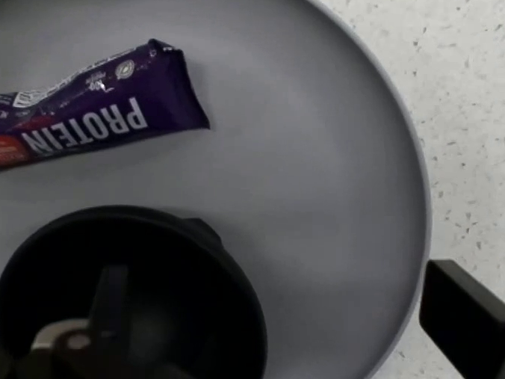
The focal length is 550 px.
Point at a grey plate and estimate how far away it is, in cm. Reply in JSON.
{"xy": [326, 148], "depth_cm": 25.6}
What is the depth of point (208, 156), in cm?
26.9
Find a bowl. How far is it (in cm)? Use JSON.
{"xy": [187, 297], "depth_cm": 22.9}
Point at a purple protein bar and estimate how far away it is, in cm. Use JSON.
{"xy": [79, 120], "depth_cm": 24.7}
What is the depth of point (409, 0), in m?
0.232
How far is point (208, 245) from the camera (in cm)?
21.8
